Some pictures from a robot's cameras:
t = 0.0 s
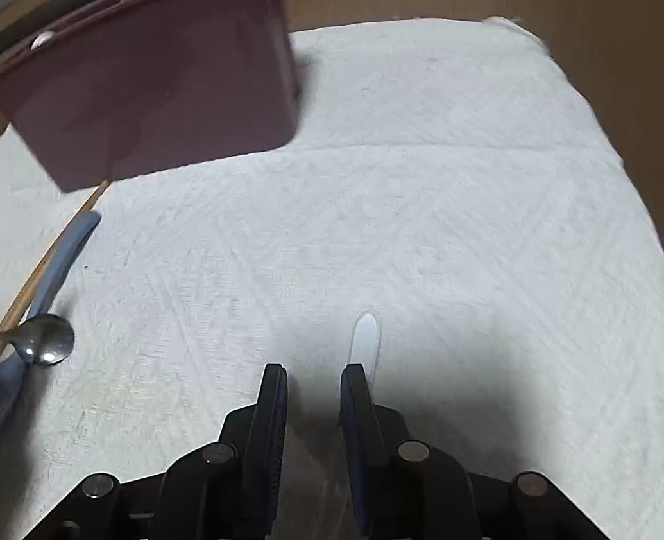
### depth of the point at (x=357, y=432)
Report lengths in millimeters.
88 millimetres

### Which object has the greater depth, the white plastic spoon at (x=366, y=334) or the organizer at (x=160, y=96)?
The organizer

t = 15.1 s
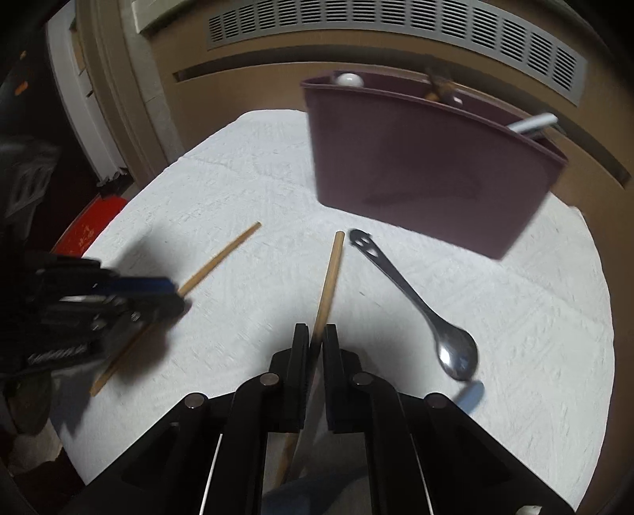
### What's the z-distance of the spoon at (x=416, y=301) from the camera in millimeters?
148 millimetres

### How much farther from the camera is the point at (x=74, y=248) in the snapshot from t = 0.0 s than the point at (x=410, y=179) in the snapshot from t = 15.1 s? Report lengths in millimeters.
44 millimetres

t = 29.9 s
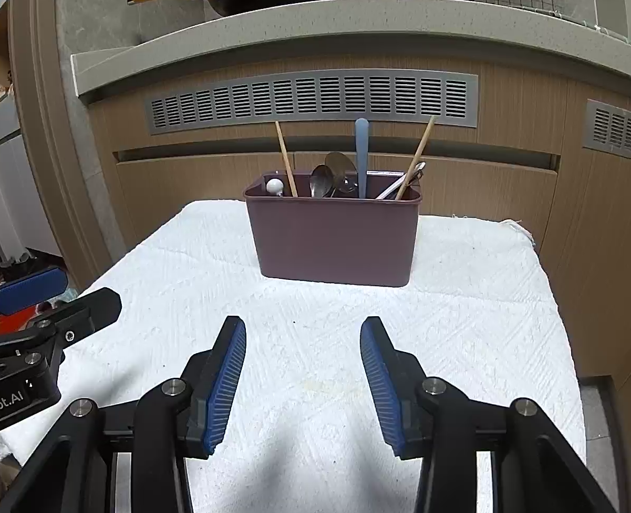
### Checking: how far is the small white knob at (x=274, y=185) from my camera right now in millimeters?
381 millimetres

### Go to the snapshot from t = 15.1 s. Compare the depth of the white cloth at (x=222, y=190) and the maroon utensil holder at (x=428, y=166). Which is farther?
The white cloth

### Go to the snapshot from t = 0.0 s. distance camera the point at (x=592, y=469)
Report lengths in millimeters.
97 millimetres

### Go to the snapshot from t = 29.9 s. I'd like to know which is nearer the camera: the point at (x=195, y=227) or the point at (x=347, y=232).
The point at (x=347, y=232)

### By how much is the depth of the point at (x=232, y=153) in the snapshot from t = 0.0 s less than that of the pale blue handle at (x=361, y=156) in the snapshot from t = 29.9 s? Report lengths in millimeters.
107 millimetres

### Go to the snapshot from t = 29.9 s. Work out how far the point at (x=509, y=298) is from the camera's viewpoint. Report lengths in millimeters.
318 millimetres

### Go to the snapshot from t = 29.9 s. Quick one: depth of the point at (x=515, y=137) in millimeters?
394 millimetres

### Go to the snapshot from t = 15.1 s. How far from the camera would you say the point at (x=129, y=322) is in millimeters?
100 millimetres

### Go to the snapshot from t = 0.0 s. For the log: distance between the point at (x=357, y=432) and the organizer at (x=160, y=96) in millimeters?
182 millimetres

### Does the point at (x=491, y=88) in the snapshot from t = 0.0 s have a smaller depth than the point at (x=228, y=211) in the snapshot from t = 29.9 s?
Yes

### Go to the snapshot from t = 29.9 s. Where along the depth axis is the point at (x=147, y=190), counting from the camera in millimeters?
638 millimetres

